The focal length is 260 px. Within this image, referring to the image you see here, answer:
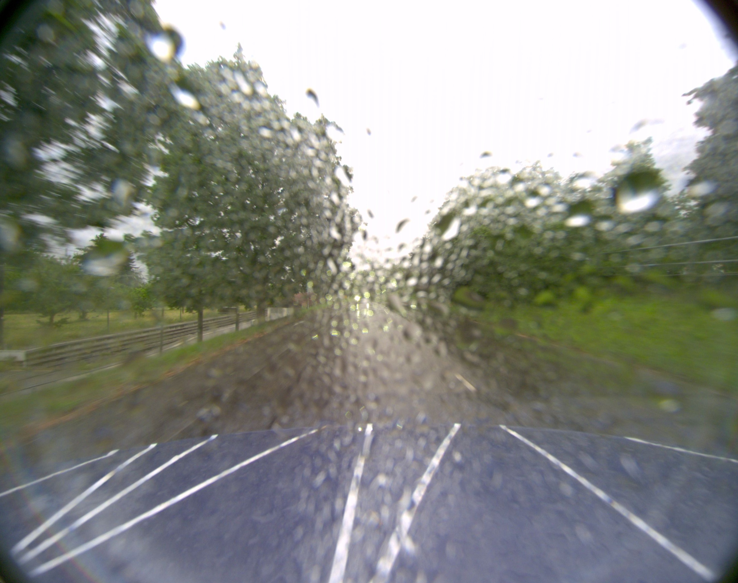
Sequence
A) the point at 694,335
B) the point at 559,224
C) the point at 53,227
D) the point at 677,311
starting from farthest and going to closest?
the point at 559,224, the point at 677,311, the point at 694,335, the point at 53,227

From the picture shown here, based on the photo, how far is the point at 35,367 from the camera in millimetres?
15705

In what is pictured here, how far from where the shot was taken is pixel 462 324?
41.2 ft

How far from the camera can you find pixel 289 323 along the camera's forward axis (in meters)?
11.8

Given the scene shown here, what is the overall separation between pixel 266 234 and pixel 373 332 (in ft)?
17.3

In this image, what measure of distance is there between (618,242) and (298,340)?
22.2 m

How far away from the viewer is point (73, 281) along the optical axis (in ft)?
80.0

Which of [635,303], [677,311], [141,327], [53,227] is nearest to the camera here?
[53,227]

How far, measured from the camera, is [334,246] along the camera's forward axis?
13.3 metres

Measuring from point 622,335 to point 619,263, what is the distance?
15365 mm

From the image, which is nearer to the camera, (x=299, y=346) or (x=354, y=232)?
(x=299, y=346)

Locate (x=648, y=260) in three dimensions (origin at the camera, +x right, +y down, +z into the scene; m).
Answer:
(19.64, -2.40, 18.34)

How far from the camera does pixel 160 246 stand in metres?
11.1

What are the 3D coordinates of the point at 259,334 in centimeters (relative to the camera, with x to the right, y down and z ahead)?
(-367, 132, 854)

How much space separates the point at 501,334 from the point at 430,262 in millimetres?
11840

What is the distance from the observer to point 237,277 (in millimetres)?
9626

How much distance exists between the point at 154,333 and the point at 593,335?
37.1 metres

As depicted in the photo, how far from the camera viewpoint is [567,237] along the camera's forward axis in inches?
387

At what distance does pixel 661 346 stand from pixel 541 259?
18.0 ft

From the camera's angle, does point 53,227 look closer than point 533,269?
Yes

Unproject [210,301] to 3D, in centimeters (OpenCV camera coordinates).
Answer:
(-720, 31, 1164)

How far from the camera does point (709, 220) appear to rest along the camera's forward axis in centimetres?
1366

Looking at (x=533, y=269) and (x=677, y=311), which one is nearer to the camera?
(x=677, y=311)
